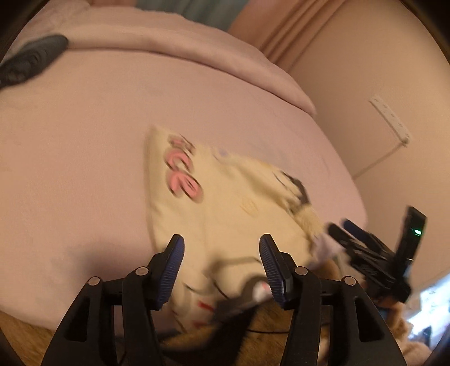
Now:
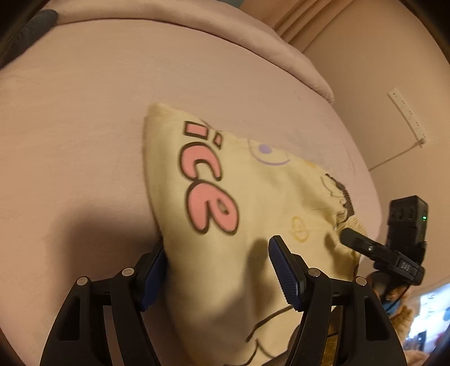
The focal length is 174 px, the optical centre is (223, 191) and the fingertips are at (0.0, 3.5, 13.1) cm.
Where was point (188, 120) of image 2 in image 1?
[171, 135]
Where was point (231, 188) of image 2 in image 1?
[200, 186]
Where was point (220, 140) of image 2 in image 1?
[193, 149]
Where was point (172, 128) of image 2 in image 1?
[161, 142]
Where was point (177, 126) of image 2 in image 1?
[164, 141]
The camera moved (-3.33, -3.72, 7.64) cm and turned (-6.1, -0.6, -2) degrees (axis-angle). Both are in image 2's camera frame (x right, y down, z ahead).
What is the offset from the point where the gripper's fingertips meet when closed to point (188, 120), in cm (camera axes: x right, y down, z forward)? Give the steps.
Match in image 1: (171, 135)
Lens distortion: too large to triangulate
Depth ≈ 12.5 cm
Right of the camera ≈ -2.7 cm
Down from the camera ≈ -5.5 cm
Offset = (right, down, depth) - fingertips = (-2.7, -5.5, 12.5) - (0.0, 3.5, 13.1) = (-2.7, -9.0, -0.6) cm
Between the fingers? no
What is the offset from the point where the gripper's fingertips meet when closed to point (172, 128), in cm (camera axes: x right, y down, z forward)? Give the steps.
Match in image 1: (161, 142)
Lens distortion: small
Without the rotation = (161, 142) rotated by (6.1, 0.6, 2) degrees = (163, 119)
Shift in x = 163 - 172 = -9 px, too small to triangulate
Depth ≈ 11.5 cm
Right of the camera ≈ -3.6 cm
Down from the camera ≈ -4.5 cm
Offset = (right, down, depth) - fingertips = (-3.6, -4.5, 11.5) - (0.0, 3.5, 13.1) = (-3.6, -8.0, -1.6) cm
Between the fingers? no
